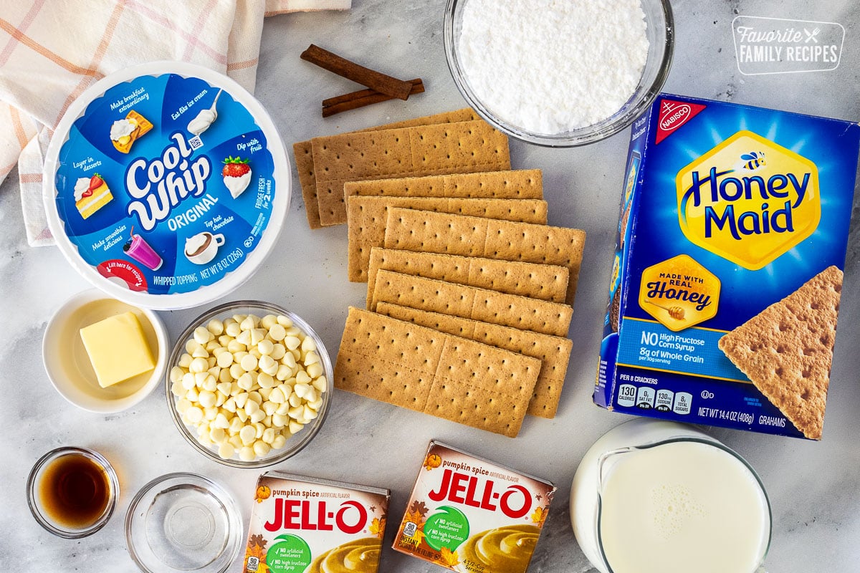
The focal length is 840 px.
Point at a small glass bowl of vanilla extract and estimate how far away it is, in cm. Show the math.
Pixel: (72, 491)
Opposite edges: (31, 511), (115, 472)
Apparent span = sqrt((115 - 31)^2 + (511 - 472)^2) = 93 px
Physical span ≈ 5.8 cm
Distance from the camera = focal length * physical span / apparent span = 840 * 5.8 / 93 = 52.4 cm
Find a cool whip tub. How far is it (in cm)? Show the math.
Pixel: (166, 185)
Opposite edges: (164, 307), (168, 61)
Apparent span = sqrt((168 - 164)^2 + (307 - 61)^2) = 246 px
Physical span ≈ 14.2 cm
Distance from the camera = focal length * physical span / apparent span = 840 * 14.2 / 246 = 48.5 cm
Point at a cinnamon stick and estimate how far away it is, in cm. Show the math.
Pixel: (357, 72)
Opposite edges: (302, 51), (408, 94)
Apparent span = sqrt((408 - 302)^2 + (94 - 51)^2) = 114 px
Physical span ≈ 7.3 cm
Distance from the camera = focal length * physical span / apparent span = 840 * 7.3 / 114 = 53.8 cm
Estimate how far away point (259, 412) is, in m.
0.49
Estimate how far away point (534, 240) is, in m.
0.52
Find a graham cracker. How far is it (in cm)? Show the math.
Pixel: (474, 272)
Opposite edges: (370, 262), (567, 283)
Apparent span = sqrt((567 - 370)^2 + (283 - 262)^2) = 198 px
Physical span ≈ 12.2 cm
Distance from the camera = focal length * physical span / apparent span = 840 * 12.2 / 198 = 51.8 cm
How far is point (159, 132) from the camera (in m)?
0.48
